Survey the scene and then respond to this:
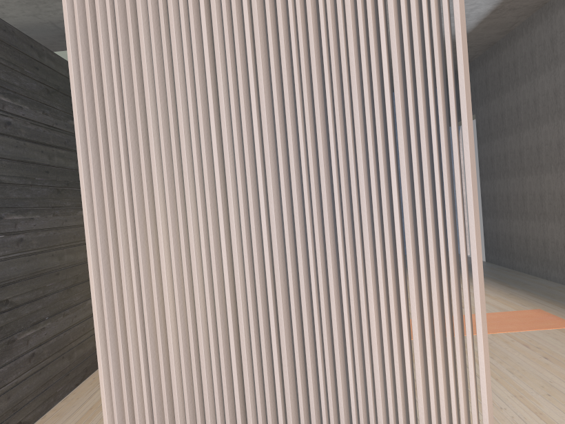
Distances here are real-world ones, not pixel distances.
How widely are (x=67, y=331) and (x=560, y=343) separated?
10.2ft

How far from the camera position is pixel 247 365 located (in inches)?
68.0

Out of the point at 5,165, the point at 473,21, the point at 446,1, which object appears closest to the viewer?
the point at 446,1

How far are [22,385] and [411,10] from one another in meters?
2.59

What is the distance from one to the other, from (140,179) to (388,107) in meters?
0.73

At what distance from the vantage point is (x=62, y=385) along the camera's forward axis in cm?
357

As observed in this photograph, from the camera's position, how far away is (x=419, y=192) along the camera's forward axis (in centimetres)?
172

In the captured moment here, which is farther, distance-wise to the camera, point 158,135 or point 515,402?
point 515,402

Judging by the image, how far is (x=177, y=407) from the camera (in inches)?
68.2

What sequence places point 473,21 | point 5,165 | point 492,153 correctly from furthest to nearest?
point 492,153, point 473,21, point 5,165

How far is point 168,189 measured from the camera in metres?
1.73

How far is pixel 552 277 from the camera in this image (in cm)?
638

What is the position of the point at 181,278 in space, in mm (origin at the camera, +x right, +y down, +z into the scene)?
(-291, 191, 1748)

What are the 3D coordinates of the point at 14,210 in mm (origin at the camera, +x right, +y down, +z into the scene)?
(-1403, -7, 3171)

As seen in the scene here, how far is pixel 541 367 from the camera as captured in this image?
3.46 m

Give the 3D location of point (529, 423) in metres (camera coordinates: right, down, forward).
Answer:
(1.07, 0.92, 2.65)

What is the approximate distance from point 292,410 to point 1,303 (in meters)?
1.84

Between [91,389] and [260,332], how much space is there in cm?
241

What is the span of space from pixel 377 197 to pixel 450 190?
21 centimetres

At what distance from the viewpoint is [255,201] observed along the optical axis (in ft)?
5.69

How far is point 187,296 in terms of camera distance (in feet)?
5.67

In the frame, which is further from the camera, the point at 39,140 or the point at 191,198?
the point at 39,140

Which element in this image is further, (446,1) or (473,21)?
(473,21)
